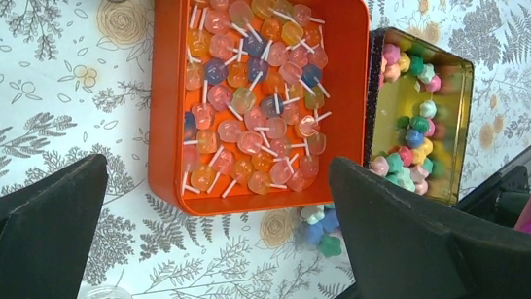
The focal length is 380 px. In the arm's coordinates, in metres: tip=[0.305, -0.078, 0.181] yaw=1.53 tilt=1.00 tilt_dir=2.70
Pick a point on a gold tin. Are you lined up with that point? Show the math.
Gold tin: at (400, 97)
Spot straight below the gripper: (108, 143)
Offset right in the image ≈ 0.344 m
Offset up in the image ≈ 0.047 m
Image right, in the arm's axes = (cos(yaw), sin(yaw)) = (cos(1.53), sin(1.53)) = (0.041, 0.999)
Image up, in the arm's axes = (-sin(yaw), cos(yaw)) = (-0.999, 0.041)
Move = offset right × image right + offset up × image up = 0.344 × (0.041, 0.999) + 0.047 × (-0.999, 0.041) = (-0.033, 0.346) m
Target = tip + move = (0.305, -0.078) + (-0.033, 0.346) = (0.272, 0.268) m
Length of the move = √((-0.033)² + 0.346²) = 0.348 m
Lined up (within 0.02 m)? 0.348 ≥ 0.02, so no
